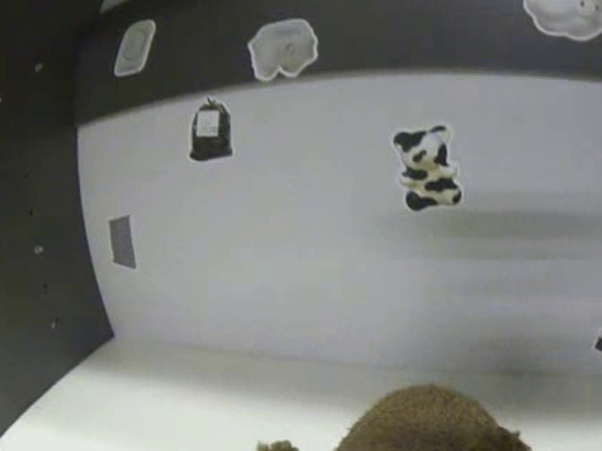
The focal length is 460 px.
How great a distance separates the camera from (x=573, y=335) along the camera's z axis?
0.808 feet

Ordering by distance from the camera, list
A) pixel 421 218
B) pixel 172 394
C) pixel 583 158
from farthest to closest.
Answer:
pixel 172 394 > pixel 421 218 > pixel 583 158

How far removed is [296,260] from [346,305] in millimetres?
50

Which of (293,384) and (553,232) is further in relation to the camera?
(293,384)

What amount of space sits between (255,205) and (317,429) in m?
0.169

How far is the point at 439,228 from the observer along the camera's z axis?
265 millimetres

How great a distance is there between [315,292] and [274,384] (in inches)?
3.32

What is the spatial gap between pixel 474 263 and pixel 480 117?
0.103 m

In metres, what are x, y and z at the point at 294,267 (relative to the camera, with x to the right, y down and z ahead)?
(-0.004, 0.032, 0.314)

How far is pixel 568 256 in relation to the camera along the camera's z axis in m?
0.235

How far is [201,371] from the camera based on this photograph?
0.355 meters

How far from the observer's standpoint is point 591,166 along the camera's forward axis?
21.7 centimetres

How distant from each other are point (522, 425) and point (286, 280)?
0.194 m

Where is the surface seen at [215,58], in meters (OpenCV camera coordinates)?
(-0.074, -0.130, 0.296)

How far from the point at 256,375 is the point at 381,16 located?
0.960 ft

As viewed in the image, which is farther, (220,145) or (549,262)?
(220,145)

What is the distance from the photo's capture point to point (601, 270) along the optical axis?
0.748 feet

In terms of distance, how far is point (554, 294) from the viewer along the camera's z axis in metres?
0.245

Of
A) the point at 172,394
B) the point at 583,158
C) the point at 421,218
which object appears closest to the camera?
the point at 583,158

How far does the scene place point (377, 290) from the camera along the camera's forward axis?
29.4 cm

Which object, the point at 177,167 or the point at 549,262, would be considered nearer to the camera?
the point at 549,262

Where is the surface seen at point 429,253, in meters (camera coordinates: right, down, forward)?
(0.081, 0.020, 0.272)

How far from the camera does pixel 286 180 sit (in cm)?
29.8
